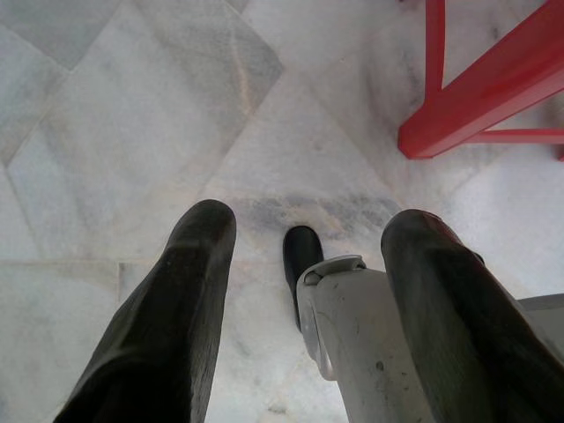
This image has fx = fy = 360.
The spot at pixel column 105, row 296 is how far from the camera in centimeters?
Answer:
65.9 centimeters
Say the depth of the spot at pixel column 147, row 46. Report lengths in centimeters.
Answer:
65.8 centimeters
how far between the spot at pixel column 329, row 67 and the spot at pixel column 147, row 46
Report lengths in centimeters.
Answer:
33.8 centimeters
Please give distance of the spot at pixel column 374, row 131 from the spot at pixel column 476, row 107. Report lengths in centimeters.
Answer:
22.9 centimeters
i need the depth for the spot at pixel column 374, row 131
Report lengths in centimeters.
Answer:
64.9 centimeters
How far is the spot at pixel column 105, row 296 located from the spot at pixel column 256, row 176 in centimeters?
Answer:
35.8 centimeters
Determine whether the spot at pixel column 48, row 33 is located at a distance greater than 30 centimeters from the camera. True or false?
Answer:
true
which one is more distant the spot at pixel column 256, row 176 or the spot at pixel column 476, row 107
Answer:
the spot at pixel column 256, row 176
